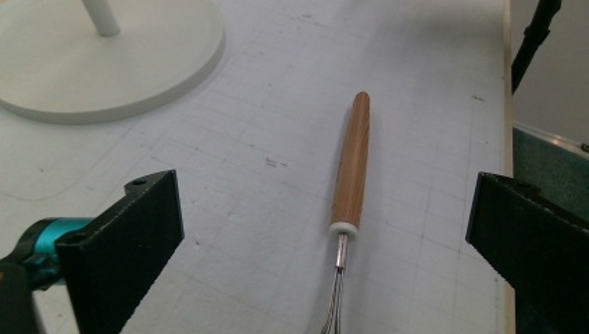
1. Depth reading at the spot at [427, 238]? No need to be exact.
about 196 millimeters
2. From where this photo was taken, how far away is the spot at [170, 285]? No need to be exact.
about 168 millimeters
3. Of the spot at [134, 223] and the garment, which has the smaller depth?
can't see any garment
